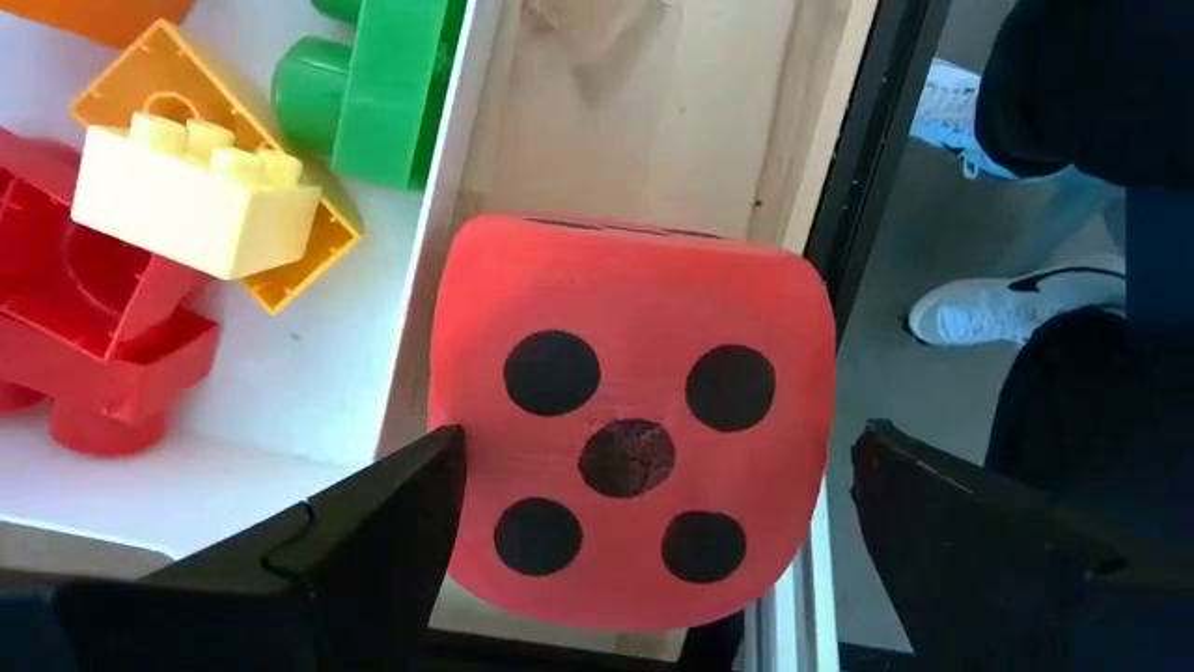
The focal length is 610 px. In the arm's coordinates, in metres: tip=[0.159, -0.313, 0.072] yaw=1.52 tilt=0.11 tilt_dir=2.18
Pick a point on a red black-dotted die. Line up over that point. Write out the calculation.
Red black-dotted die: pixel (625, 439)
Going straight down, the gripper lands at: (656, 442)
Offset right in the picture ≈ -0.006 m
Offset up in the picture ≈ 0.001 m
Picture right, in the arm's axes = (cos(yaw), sin(yaw)) = (cos(1.52), sin(1.52)) = (0.051, 0.999)
Picture up, in the arm's axes = (-sin(yaw), cos(yaw)) = (-0.999, 0.051)
Move = offset right · picture right + offset up · picture up = -0.006 · (0.051, 0.999) + 0.001 · (-0.999, 0.051) = (-0.001, -0.006) m
Target = tip + move = (0.159, -0.313) + (-0.001, -0.006) = (0.158, -0.319) m
Length of the move = √((-0.001)² + (-0.006)²) = 0.006 m
Lined up to begin with (within 0.02 m)? 0.006 < 0.02, so yes
